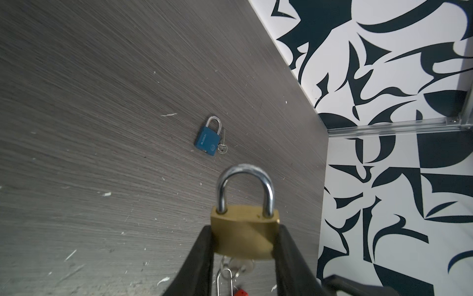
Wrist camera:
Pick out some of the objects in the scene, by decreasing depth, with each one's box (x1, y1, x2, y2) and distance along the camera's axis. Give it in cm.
1. small key: [217, 128, 228, 154]; 31.2 cm
2. blue padlock: [195, 116, 222, 156]; 27.3 cm

